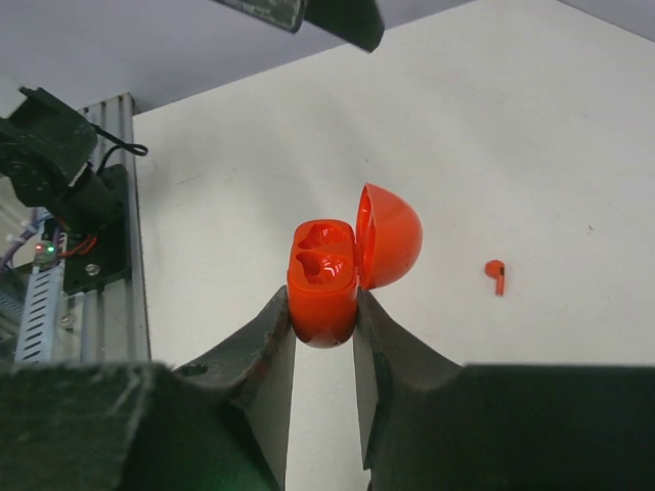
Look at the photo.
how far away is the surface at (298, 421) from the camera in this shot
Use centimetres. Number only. 29.5
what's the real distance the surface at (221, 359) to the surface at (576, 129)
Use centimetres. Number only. 49.6
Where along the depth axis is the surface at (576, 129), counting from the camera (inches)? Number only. 17.5
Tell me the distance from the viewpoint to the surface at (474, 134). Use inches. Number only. 18.3
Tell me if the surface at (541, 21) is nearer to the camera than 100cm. yes
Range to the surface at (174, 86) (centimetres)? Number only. 69.2
